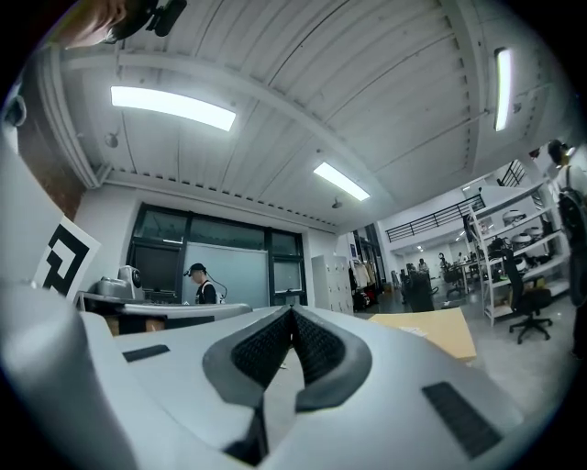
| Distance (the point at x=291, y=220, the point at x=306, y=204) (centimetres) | 52 |
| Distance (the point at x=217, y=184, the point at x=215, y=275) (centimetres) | 159 |
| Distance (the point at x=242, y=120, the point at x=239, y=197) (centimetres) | 147 |
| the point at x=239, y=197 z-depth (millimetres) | 2454 |
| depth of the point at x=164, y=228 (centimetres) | 193 |
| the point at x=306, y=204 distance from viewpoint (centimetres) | 286 |
